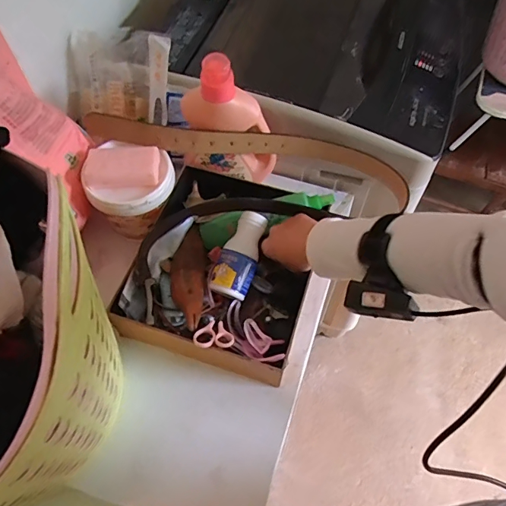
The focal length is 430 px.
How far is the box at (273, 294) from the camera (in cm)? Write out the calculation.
Endpoints: (249, 182), (190, 358)
Physical size ≈ 27.6 cm
Size in the image = sqrt((249 - 190)^2 + (358 - 182)^2) = 186 px
Depth = focal length * physical size / size in the image = 430 * 27.6 / 186 = 63.8 cm
